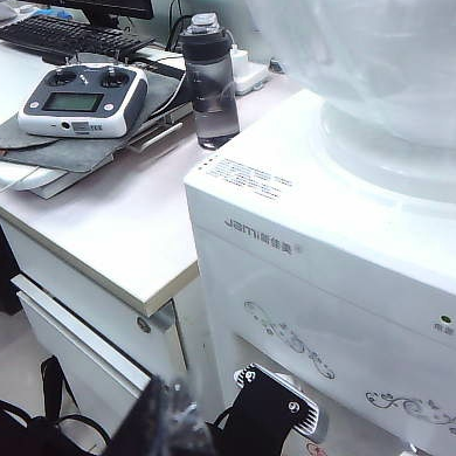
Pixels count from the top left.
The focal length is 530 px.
how much left or right till im lined up with the dispenser
No need to be exact.
Probably 9 cm to the right.
Along the gripper's forward direction, how far do the fingertips have left to the dispenser? No need to be exact.
Approximately 19 cm.
